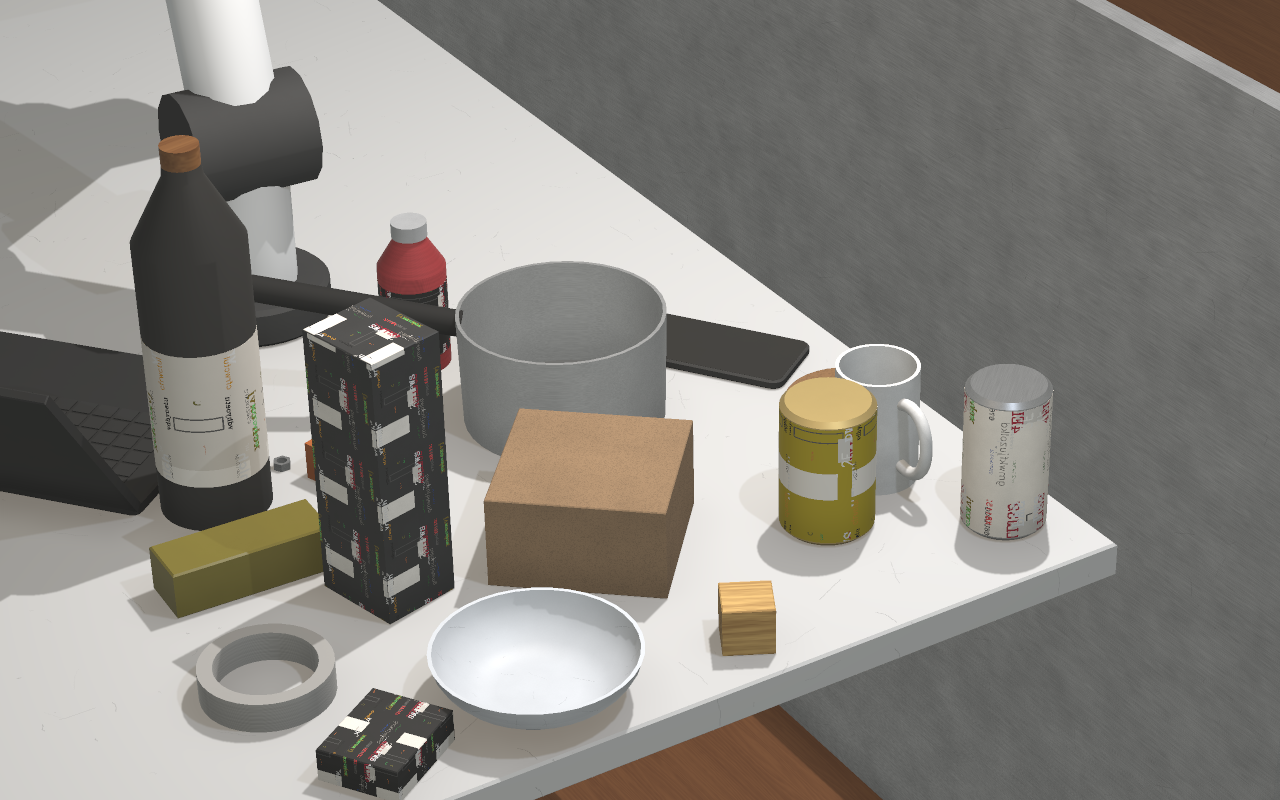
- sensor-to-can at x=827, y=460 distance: 2.4 meters
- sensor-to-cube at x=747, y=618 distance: 2.3 meters
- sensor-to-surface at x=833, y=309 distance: 3.0 meters
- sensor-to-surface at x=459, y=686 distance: 2.2 meters
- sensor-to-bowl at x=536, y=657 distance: 2.3 meters
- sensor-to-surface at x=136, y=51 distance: 3.2 meters
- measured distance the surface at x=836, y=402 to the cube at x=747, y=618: 0.2 meters
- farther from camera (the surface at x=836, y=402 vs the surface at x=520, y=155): the surface at x=520, y=155
